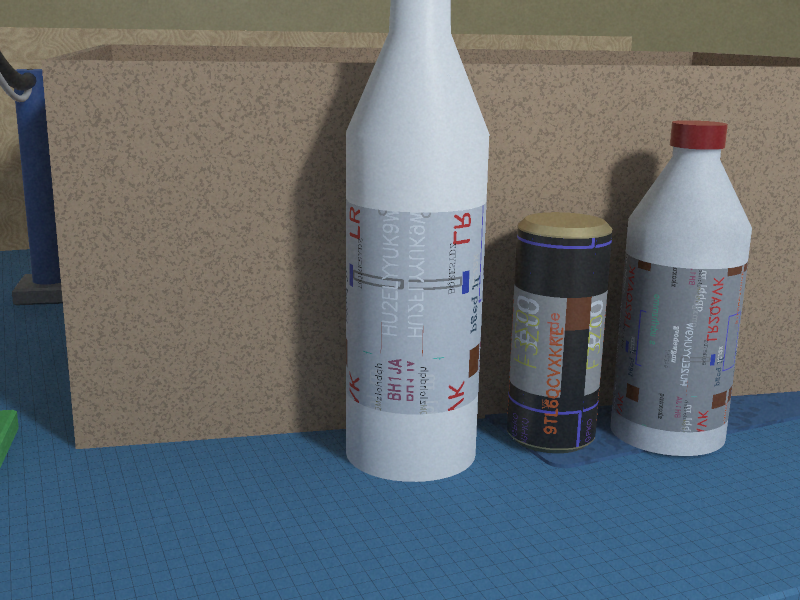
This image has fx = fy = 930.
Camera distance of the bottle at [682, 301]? approx. 51.8 cm
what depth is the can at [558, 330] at approx. 51.8 cm
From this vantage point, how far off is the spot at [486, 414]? approx. 59.6 cm
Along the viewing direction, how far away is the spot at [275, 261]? approx. 53.8 cm
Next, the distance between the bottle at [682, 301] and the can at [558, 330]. approx. 7.1 cm
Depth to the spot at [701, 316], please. approx. 51.9 cm
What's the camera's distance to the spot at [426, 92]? approx. 46.2 cm
